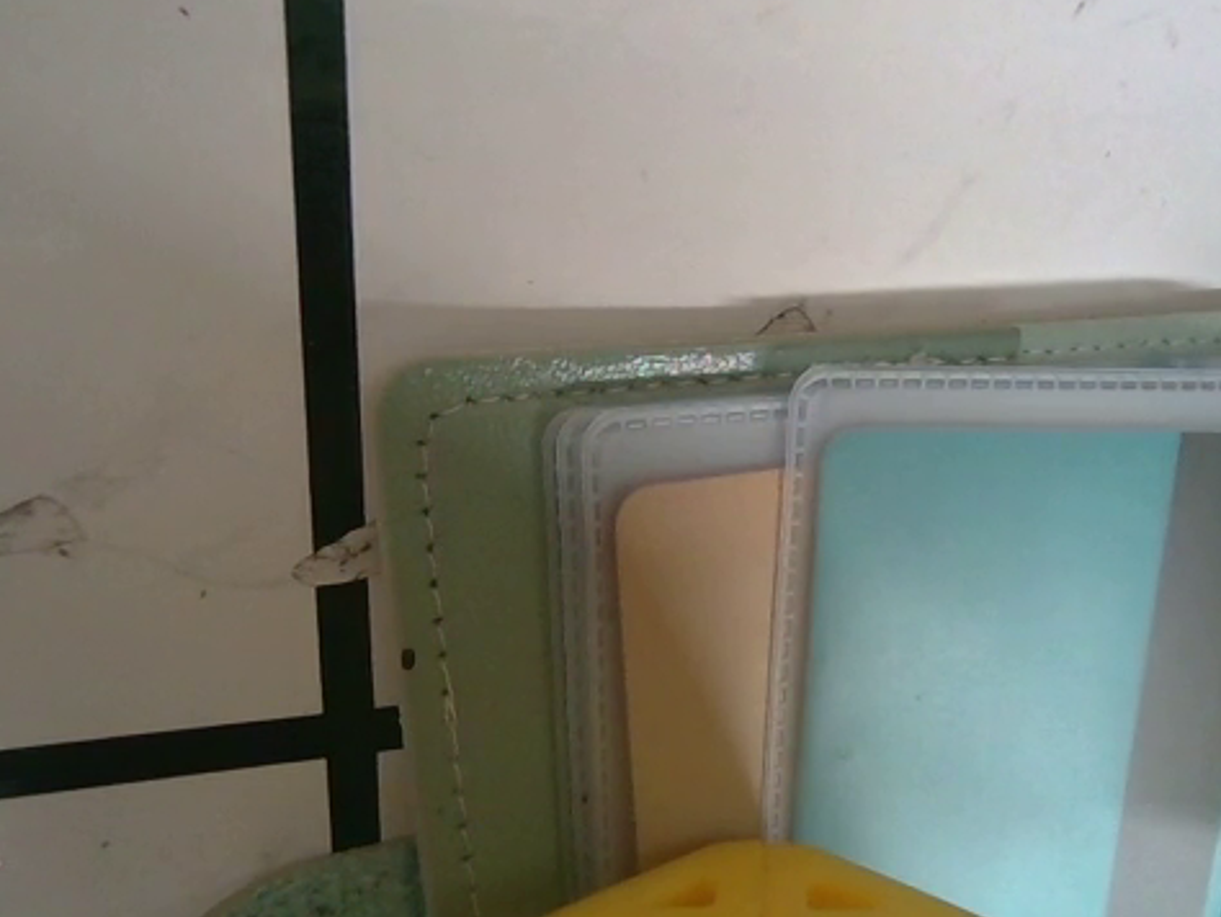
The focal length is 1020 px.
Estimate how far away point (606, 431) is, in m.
0.080
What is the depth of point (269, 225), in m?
0.072
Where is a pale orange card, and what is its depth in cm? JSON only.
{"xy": [691, 539], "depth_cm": 8.4}
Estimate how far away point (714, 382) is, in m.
0.086
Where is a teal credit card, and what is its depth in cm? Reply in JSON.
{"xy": [1057, 616], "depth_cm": 10.1}
